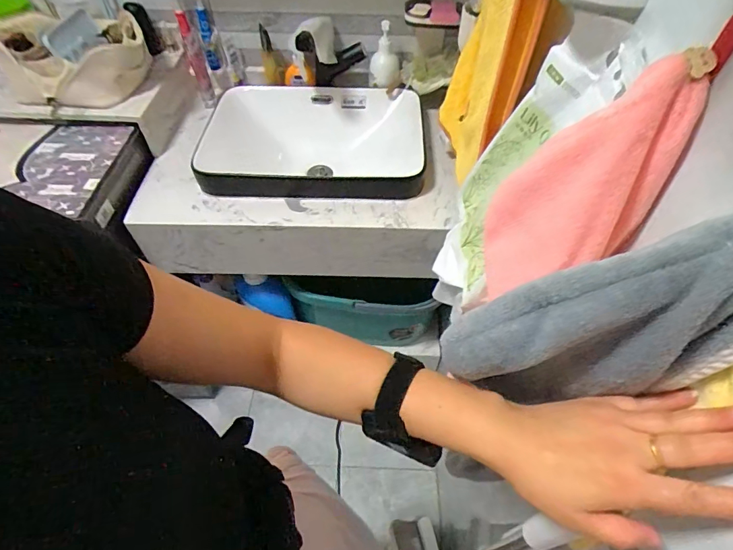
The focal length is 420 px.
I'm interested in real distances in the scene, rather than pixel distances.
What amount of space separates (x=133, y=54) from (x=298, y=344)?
2.017 feet

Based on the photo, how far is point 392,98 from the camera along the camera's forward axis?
2.967 feet

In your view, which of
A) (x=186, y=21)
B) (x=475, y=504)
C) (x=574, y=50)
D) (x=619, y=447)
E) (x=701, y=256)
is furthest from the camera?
(x=475, y=504)

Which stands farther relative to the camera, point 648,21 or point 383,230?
point 383,230

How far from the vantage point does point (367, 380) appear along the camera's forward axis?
33.1cm

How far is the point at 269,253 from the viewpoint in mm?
808

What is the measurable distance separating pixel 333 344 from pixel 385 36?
2.385 feet

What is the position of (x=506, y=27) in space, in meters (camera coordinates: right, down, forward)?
(0.159, -0.281, 0.475)

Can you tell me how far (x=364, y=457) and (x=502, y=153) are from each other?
954 mm

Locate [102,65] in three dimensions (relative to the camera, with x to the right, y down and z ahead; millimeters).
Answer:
(-422, -336, 671)

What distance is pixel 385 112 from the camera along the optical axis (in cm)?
91.2

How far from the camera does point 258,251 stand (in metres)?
0.802

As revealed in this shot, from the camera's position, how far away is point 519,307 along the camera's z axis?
0.276 metres

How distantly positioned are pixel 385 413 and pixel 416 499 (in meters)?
0.929

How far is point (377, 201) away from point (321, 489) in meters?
0.504

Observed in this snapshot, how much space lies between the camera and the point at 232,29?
0.794m

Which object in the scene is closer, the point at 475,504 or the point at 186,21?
the point at 186,21

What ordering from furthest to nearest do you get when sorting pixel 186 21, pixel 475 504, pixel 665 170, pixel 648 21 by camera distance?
pixel 475 504
pixel 186 21
pixel 648 21
pixel 665 170

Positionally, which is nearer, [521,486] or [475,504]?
[521,486]

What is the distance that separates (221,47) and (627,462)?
34.30 inches

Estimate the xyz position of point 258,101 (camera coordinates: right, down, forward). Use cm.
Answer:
(-21.8, -35.0, 84.7)

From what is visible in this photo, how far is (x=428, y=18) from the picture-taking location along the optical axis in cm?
79.1

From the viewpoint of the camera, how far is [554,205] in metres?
0.344
